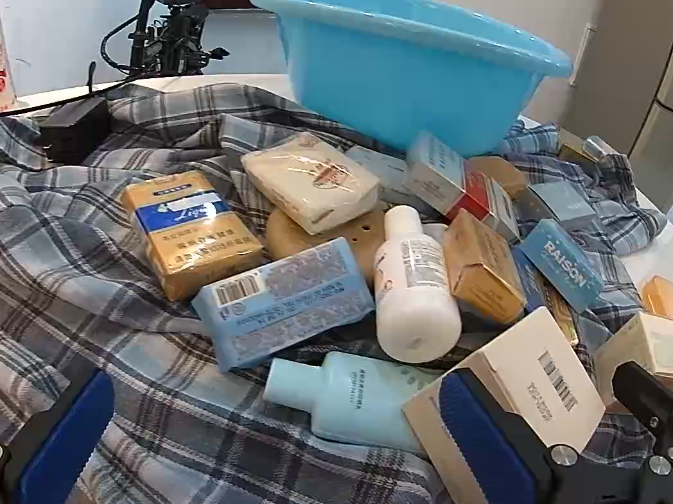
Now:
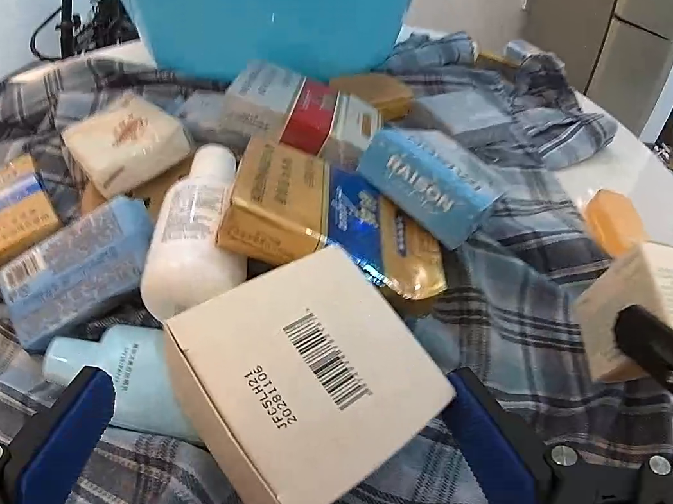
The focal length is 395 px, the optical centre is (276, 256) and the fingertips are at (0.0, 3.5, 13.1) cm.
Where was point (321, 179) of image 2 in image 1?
[507, 252]
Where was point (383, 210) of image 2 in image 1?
[538, 280]
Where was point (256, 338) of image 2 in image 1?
[528, 365]
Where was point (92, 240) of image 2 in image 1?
[318, 272]
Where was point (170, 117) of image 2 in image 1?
[366, 171]
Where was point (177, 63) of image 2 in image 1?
[325, 111]
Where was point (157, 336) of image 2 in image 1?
[376, 364]
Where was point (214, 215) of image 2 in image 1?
[442, 270]
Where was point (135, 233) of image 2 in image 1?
[357, 273]
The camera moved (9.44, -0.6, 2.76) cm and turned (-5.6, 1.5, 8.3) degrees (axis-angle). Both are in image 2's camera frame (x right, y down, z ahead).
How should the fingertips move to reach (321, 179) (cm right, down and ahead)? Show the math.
Same point in image 1: (507, 252)
Lens distortion: too large to triangulate
Depth by eye ≈ 15.3 cm
Right of the camera = (x - centre x) · depth / focal length = (321 - 276) · 15.3 / 395 = 1.7 cm
Down from the camera = (y - centre y) · depth / focal length = (179 - 256) · 15.3 / 395 = -3.0 cm
From the fingertips = (right, down, depth) - fingertips = (1.7, -3.0, 15.3) - (0.0, 3.5, 13.1) = (1.7, -6.5, 2.2) cm
Would closing now pinch that exact spot? no
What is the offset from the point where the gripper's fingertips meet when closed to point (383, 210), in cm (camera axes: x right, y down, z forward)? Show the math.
Same point in image 1: (538, 280)
Lens distortion: too large to triangulate
Depth by eye ≈ 15.8 cm
Right of the camera = (x - centre x) · depth / focal length = (383 - 276) · 15.8 / 395 = 4.3 cm
Down from the camera = (y - centre y) · depth / focal length = (210 - 256) · 15.8 / 395 = -1.8 cm
From the fingertips = (right, down, depth) - fingertips = (4.3, -1.8, 15.8) - (0.0, 3.5, 13.1) = (4.3, -5.3, 2.7) cm
Would closing now pinch that exact spot? no
